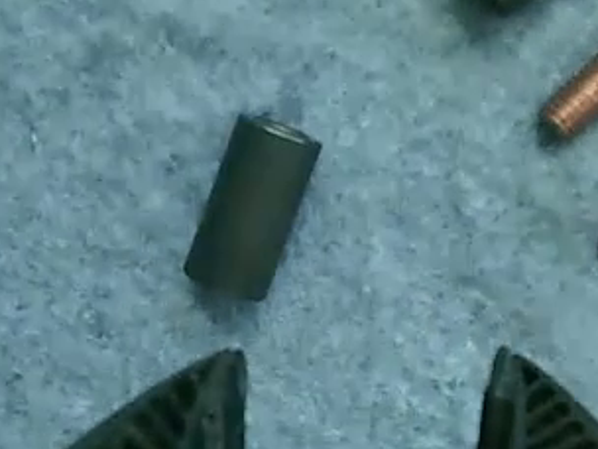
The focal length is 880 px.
Prompt: Guess how far pixel (x=506, y=201) is from the lens.
Response: 18.0 centimeters

Prompt: does the loose sleeve located at (x=254, y=207) exceed 10 centimeters in distance from the camera
Write 1 for yes and 0 for no.
Response: 1

Prompt: From where this photo was taken, how far away is pixel (x=526, y=166)?
Response: 17.9 centimeters

Prompt: For the log: distance between pixel (x=506, y=201) and the loose sleeve located at (x=254, y=207)?
Response: 5.2 centimeters

Prompt: Straight-line distance, pixel (x=52, y=444) to pixel (x=526, y=166)?
Response: 11.8 centimeters

Prompt: Estimate the distance that separates pixel (x=477, y=363) and pixel (x=81, y=255).
Response: 8.6 centimeters

